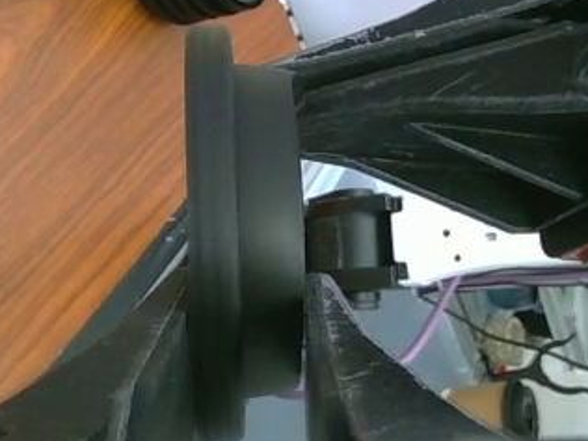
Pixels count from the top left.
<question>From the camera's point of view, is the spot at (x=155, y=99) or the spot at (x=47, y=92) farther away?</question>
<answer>The spot at (x=155, y=99)</answer>
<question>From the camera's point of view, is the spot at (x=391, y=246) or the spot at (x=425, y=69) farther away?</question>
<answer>The spot at (x=391, y=246)</answer>
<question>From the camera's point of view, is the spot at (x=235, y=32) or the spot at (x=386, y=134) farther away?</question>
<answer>The spot at (x=235, y=32)</answer>
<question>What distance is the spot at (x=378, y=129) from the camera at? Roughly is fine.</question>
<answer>17 centimetres</answer>
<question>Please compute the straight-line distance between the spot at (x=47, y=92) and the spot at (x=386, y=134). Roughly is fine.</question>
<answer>34 centimetres</answer>
